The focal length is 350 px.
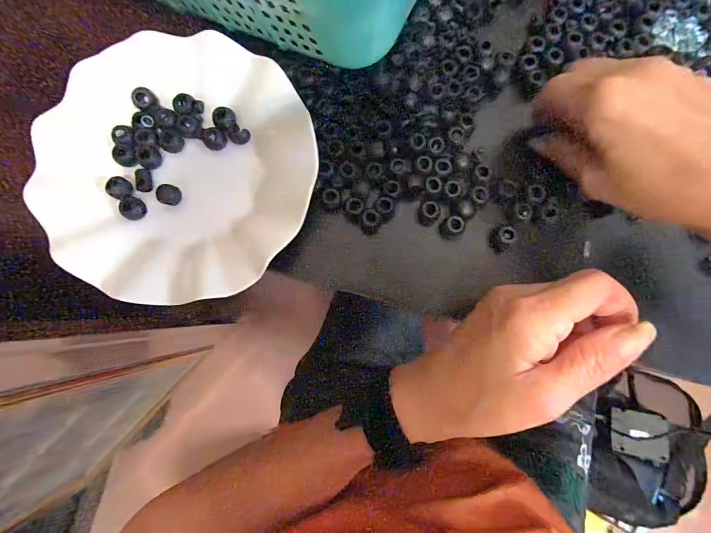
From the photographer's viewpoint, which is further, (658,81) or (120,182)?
(120,182)

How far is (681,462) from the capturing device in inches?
23.68

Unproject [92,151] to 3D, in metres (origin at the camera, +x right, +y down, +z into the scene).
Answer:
(-0.183, -0.080, 0.241)

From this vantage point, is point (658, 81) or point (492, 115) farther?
point (492, 115)

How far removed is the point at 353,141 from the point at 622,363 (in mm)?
200

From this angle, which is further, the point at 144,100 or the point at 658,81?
the point at 144,100

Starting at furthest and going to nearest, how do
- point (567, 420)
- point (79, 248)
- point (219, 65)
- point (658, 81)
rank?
point (567, 420) → point (219, 65) → point (79, 248) → point (658, 81)

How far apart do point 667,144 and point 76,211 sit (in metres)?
0.339

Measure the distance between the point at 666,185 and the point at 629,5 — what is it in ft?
0.644

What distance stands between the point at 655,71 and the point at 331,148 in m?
0.177

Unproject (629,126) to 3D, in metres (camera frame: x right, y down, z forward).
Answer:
(0.131, -0.067, 0.166)

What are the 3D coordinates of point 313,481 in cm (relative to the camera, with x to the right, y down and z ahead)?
(-3.1, 16.2, 26.2)

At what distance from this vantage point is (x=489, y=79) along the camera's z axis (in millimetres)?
253

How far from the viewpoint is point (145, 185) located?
0.803 feet

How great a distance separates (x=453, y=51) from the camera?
0.255 metres

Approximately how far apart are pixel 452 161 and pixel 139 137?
221 millimetres

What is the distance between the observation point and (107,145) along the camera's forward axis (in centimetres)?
24.3

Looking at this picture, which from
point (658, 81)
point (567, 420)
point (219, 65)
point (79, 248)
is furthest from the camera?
point (567, 420)

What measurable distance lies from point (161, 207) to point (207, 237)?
0.127 ft

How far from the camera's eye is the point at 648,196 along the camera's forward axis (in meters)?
0.171

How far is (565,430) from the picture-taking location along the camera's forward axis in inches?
15.81

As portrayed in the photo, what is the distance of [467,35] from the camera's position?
25.7 cm

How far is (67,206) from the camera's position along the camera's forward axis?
0.763 feet
